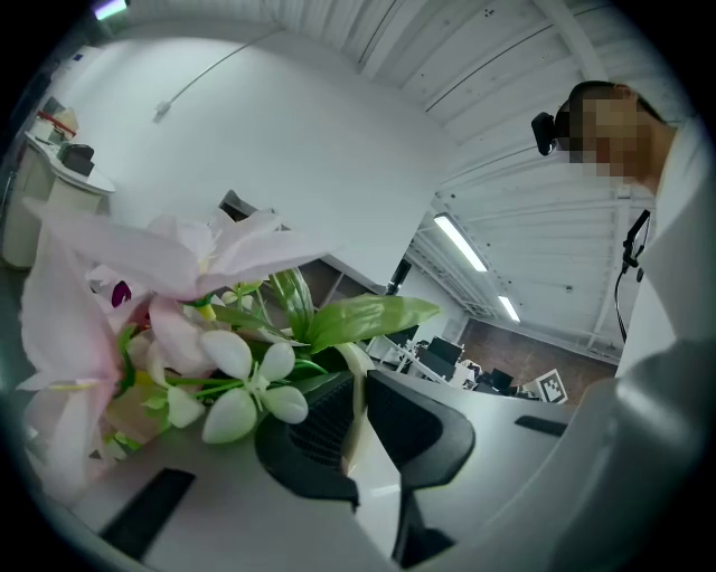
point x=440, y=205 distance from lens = 219.3 cm.
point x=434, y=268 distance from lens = 402.2 cm.
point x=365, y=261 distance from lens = 98.3 cm.
